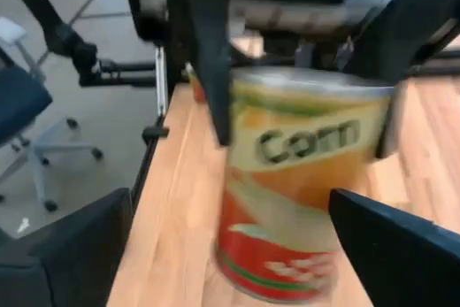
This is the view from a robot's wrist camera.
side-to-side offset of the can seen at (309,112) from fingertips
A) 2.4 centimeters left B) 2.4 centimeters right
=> B) 2.4 centimeters right
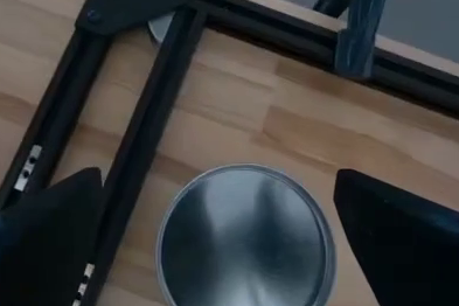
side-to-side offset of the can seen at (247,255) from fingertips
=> 1.0 centimeters right
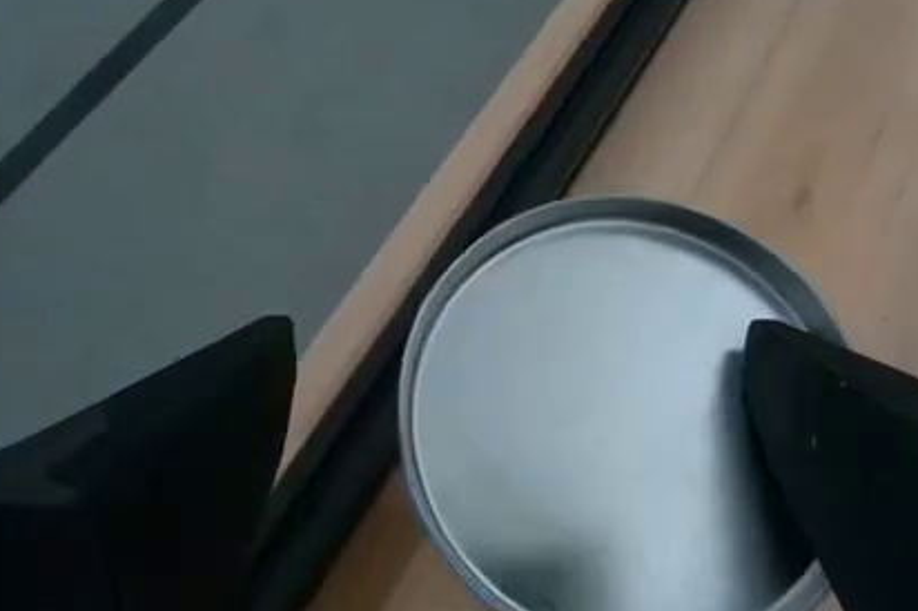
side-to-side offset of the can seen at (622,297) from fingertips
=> 1.2 centimeters right
